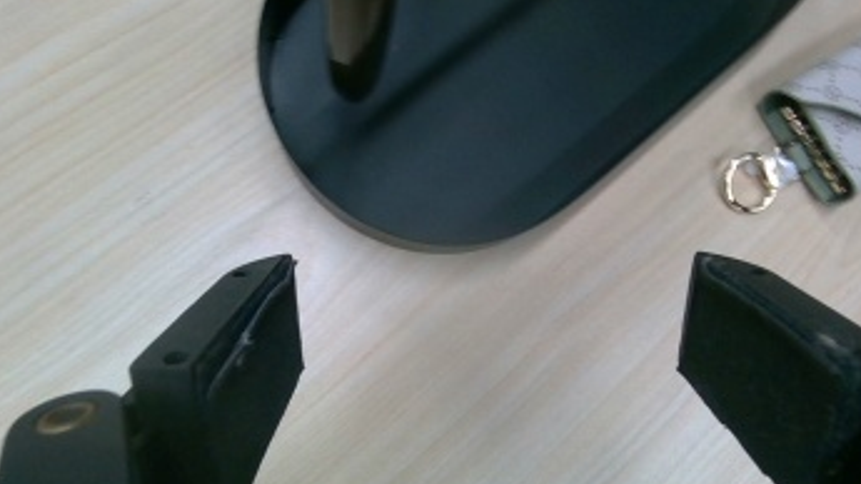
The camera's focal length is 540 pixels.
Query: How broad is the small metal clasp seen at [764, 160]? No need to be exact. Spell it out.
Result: Three centimetres.
